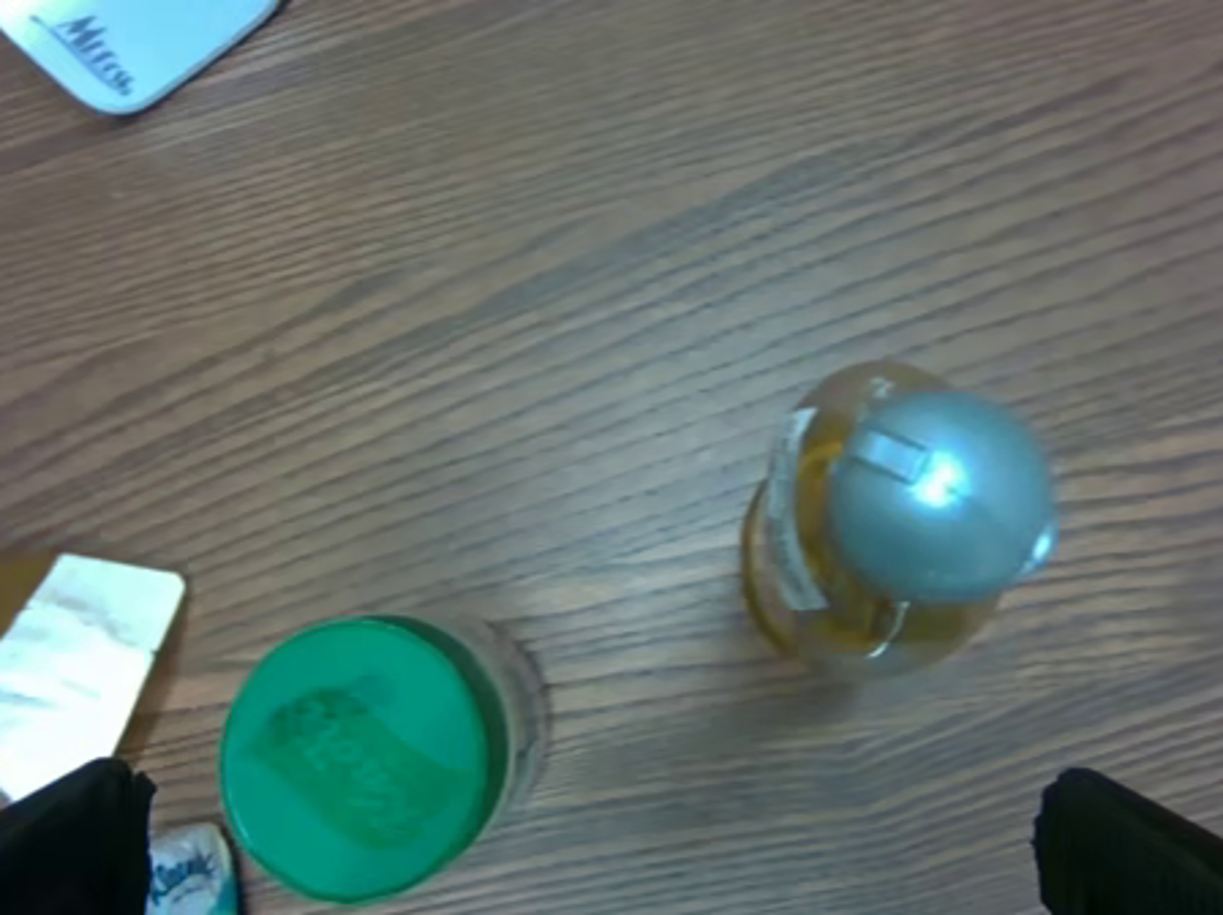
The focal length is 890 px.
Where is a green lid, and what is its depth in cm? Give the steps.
Position in the image: (366, 733)
Endpoints: (221, 761), (505, 761)
Apparent size = 505 − 221 = 284 px
True size ≈ 6.6 cm
Distance = focal length × true size / apparent size = 890 × 6.6 / 284 = 20.7 cm
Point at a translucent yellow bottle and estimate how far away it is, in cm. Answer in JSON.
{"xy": [900, 521], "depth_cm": 12.2}
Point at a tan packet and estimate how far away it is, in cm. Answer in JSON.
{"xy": [14, 638], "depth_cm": 27.4}
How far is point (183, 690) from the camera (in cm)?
29.7
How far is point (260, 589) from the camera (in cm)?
30.0
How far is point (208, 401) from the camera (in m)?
0.312
